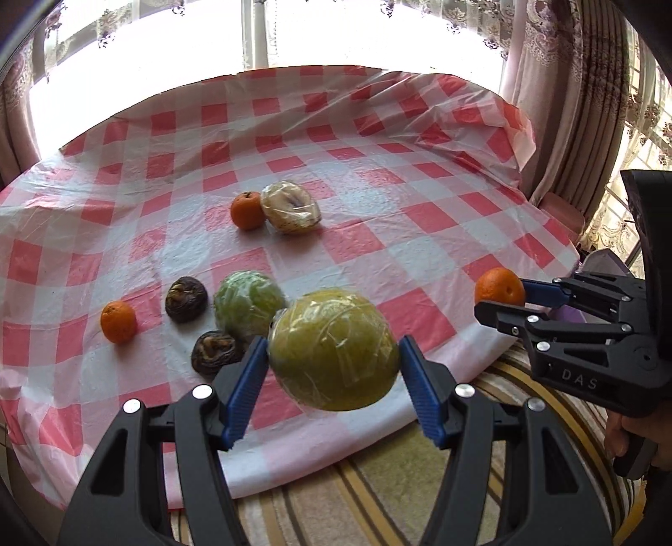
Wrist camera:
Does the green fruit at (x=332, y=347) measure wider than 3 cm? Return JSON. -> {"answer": true}
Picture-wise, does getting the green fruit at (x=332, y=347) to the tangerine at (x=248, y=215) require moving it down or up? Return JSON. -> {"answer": "up"}
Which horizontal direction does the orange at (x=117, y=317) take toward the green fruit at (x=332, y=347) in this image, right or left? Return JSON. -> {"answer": "right"}
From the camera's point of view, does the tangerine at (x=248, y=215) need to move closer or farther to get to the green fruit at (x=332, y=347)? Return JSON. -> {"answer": "closer"}
